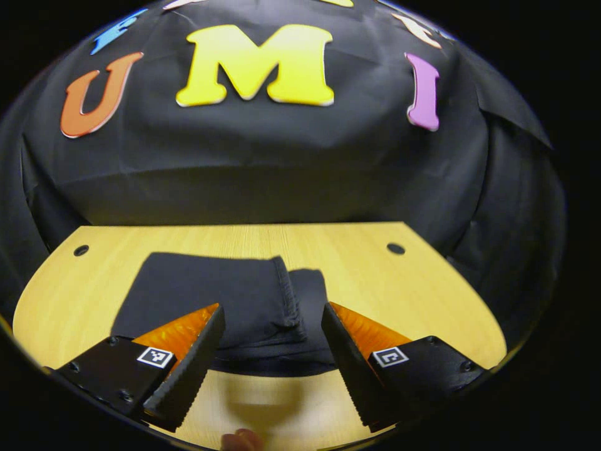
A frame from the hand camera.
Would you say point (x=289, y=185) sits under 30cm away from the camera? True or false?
False
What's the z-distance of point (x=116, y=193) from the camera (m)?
0.389m
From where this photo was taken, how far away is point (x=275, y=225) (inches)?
21.7in
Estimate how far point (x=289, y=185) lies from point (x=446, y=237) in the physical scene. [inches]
27.4in
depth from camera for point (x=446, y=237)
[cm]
68.6cm
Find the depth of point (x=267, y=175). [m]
0.476m
